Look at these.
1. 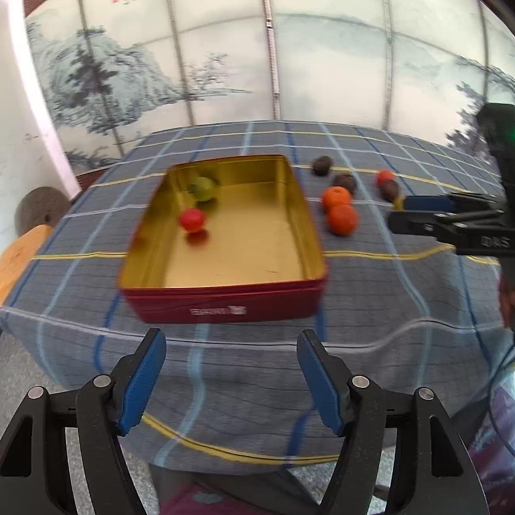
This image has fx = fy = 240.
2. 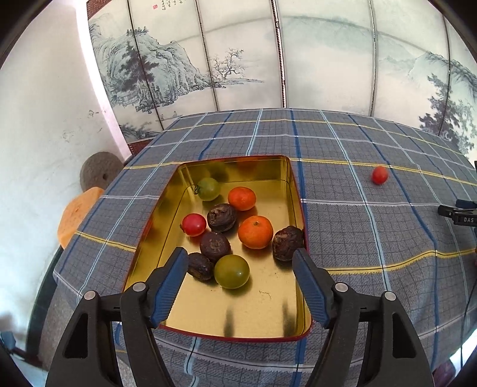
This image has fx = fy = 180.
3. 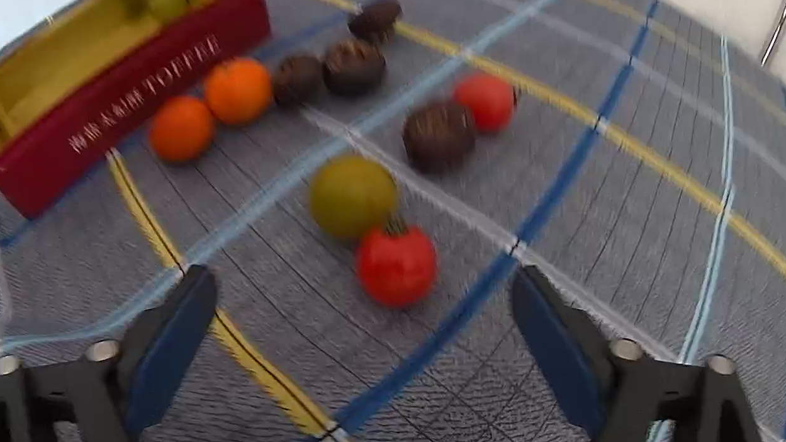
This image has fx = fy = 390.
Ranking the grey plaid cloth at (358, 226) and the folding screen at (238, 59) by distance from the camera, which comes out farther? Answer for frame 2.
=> folding screen
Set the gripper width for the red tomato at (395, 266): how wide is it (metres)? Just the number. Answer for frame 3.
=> 0.030
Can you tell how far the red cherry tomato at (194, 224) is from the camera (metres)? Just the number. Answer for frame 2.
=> 0.222
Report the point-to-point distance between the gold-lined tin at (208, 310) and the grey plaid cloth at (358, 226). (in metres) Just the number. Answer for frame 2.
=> 0.213
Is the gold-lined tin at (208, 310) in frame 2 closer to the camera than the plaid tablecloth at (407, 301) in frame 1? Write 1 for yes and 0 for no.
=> 1
